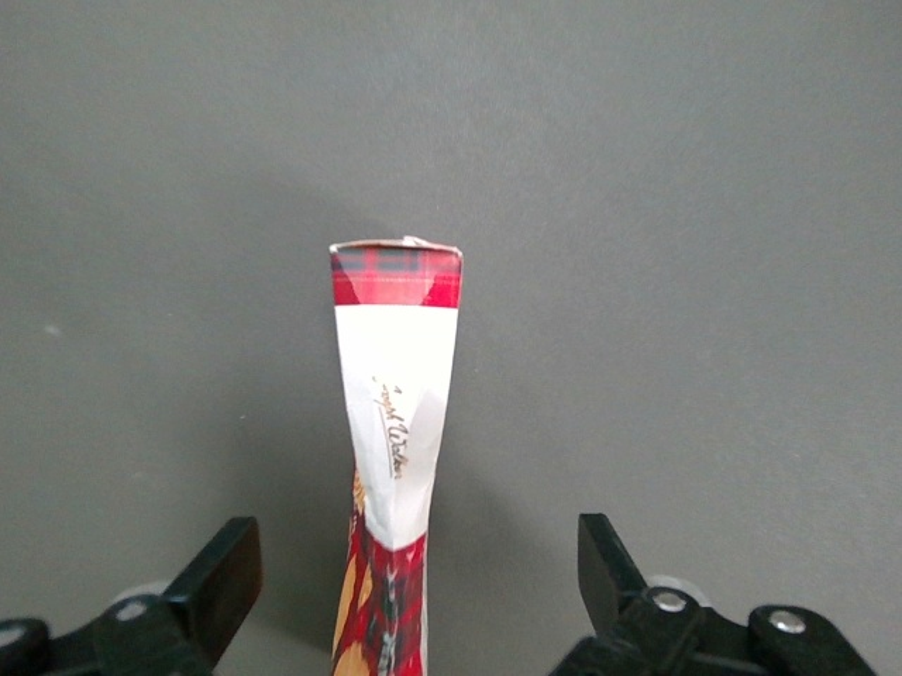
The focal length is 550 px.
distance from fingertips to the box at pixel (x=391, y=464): 2cm
